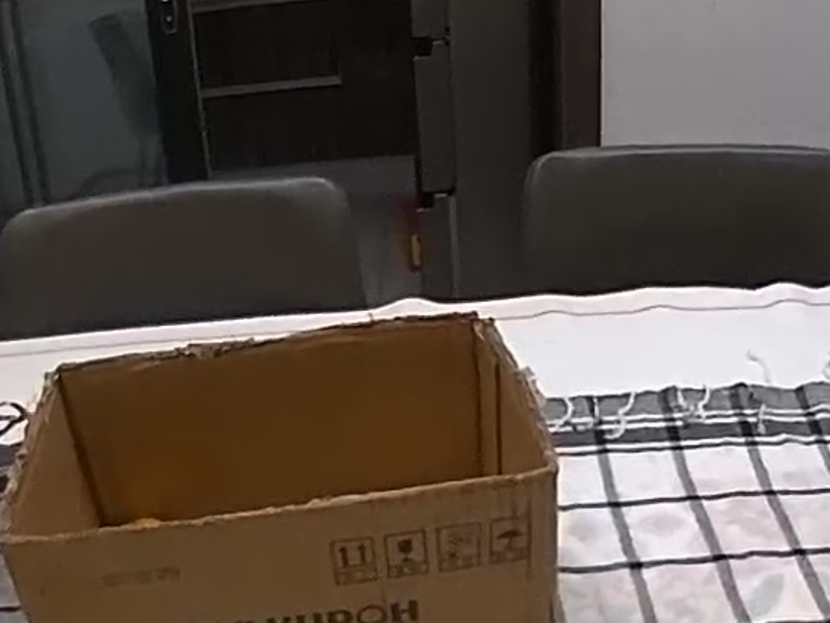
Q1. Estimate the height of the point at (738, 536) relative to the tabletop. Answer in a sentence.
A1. It's 0.0 cm up.

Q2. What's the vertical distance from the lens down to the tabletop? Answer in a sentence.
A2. The camera is at 36.5 cm.

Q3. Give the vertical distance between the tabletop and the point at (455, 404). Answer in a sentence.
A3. Its height is 9.6 cm.

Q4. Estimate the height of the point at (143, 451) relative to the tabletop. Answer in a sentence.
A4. It's 9.3 cm up.

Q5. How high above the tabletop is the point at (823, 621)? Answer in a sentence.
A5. It's 0.0 cm up.

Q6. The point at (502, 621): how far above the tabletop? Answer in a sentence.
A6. It's 7.1 cm up.

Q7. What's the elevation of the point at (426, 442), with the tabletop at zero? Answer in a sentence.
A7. Its height is 7.4 cm.

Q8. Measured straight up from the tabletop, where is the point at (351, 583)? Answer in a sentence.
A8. Its height is 10.7 cm.

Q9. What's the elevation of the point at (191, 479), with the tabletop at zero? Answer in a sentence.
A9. It's 7.0 cm up.

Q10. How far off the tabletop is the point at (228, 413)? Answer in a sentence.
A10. It's 10.8 cm up.

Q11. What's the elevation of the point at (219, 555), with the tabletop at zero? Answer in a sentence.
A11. Its height is 13.1 cm.

